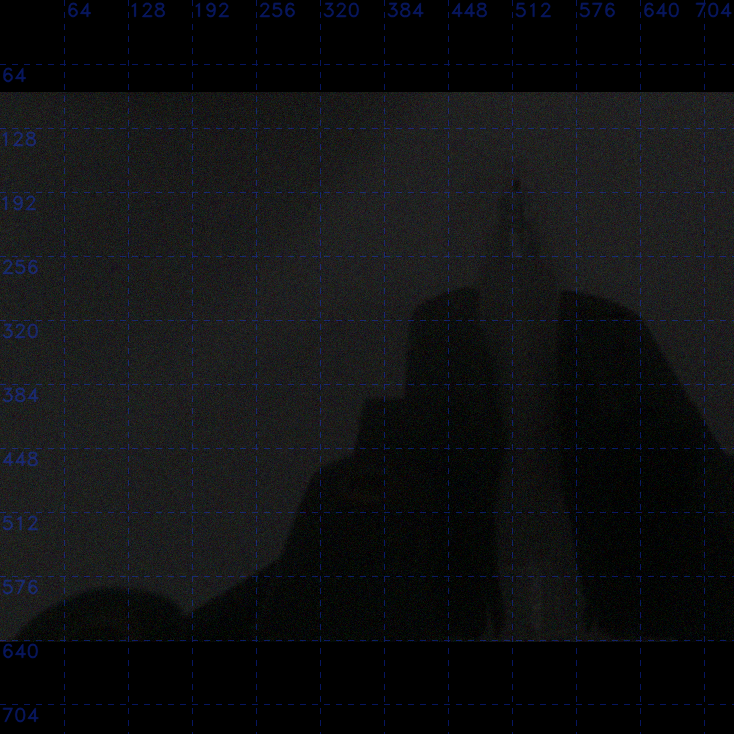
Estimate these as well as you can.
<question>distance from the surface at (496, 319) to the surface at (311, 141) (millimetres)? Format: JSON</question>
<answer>{"value_mm": 44}</answer>
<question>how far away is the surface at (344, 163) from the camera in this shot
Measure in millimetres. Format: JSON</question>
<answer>{"value_mm": 119}</answer>
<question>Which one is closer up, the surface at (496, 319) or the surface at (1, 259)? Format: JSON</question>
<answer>{"value": "surface at (496, 319)"}</answer>
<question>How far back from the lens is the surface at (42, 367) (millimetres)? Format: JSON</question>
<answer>{"value_mm": 114}</answer>
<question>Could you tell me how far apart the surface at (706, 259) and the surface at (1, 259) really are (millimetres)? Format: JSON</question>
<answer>{"value_mm": 102}</answer>
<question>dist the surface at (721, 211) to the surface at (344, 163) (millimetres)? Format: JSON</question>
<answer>{"value_mm": 58}</answer>
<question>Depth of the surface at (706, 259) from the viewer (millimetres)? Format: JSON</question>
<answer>{"value_mm": 116}</answer>
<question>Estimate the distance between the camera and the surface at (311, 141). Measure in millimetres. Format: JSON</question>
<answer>{"value_mm": 120}</answer>
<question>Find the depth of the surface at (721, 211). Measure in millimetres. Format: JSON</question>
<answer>{"value_mm": 117}</answer>
